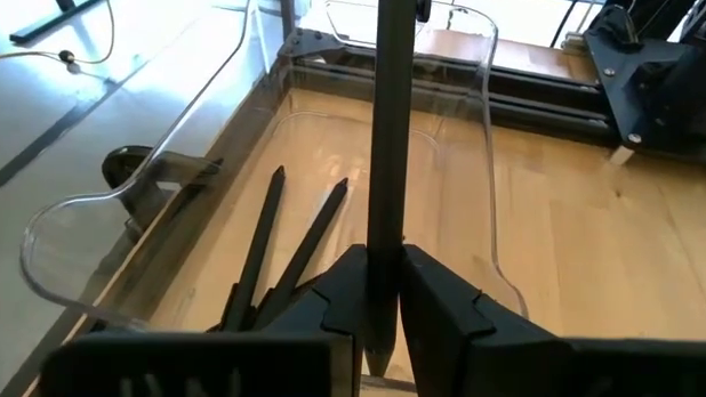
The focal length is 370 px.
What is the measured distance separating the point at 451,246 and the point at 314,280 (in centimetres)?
10.1

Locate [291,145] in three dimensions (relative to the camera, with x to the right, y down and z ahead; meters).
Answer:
(-0.054, -0.047, 0.327)

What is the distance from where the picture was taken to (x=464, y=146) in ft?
1.11

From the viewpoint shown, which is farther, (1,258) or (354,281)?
(1,258)

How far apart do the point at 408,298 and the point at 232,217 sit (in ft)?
0.68

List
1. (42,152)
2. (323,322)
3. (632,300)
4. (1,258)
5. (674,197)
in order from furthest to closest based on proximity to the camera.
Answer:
(42,152) > (1,258) > (674,197) > (632,300) > (323,322)

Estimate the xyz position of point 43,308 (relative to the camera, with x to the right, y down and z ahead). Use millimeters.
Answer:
(-951, 339, 1120)

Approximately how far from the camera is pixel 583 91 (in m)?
0.37

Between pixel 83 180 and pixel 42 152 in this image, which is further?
pixel 42 152

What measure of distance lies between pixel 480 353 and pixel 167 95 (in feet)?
7.13

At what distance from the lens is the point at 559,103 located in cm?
37.8

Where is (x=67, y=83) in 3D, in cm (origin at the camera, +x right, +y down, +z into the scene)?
(-152.4, -61.3, 195.0)

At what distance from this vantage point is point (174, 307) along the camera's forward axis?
0.738 ft

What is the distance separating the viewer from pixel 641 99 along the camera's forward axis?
0.34 m

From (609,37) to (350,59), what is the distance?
0.983ft

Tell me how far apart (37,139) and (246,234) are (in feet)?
6.41

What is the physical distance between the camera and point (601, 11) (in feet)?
1.45

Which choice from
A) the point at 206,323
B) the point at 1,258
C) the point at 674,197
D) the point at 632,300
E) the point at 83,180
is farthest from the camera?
the point at 83,180

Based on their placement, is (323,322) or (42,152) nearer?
(323,322)

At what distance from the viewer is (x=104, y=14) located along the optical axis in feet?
8.27

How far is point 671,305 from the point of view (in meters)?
0.24

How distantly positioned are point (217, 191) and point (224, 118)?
73mm

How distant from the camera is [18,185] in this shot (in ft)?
4.76
